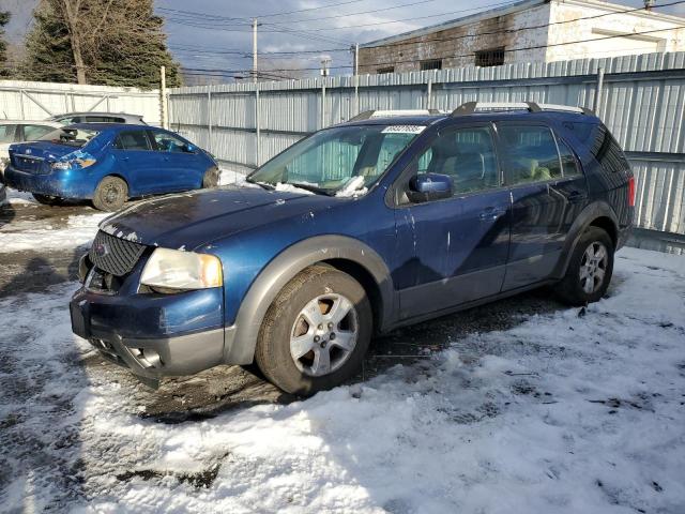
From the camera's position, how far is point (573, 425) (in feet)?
10.5

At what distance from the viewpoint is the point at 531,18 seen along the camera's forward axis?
1972 centimetres

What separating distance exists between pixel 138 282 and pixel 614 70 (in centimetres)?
729

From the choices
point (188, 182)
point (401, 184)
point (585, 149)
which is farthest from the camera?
point (188, 182)

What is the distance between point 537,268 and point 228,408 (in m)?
2.78

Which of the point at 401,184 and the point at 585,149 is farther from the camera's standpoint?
the point at 585,149

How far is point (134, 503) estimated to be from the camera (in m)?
2.53

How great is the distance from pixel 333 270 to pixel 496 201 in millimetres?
1500

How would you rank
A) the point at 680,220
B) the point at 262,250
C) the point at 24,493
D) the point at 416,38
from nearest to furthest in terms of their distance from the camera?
the point at 24,493, the point at 262,250, the point at 680,220, the point at 416,38

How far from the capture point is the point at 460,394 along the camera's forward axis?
3545 millimetres

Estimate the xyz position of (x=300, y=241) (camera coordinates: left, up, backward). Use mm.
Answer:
(248, 91, -3301)

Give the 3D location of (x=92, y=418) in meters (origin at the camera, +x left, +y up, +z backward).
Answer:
(1.44, -0.93, -3.25)

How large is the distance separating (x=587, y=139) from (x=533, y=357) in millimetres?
2204

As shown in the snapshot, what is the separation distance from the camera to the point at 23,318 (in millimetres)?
4805

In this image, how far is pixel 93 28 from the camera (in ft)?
102

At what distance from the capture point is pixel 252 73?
131 feet

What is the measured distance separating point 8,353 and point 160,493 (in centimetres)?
220

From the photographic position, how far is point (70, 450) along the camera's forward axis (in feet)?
9.64

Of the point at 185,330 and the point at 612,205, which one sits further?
the point at 612,205

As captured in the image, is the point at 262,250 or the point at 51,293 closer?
the point at 262,250

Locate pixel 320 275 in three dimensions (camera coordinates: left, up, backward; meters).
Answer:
(0.13, -0.11, -3.39)

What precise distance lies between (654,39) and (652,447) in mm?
23932

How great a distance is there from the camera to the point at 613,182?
5.25 metres
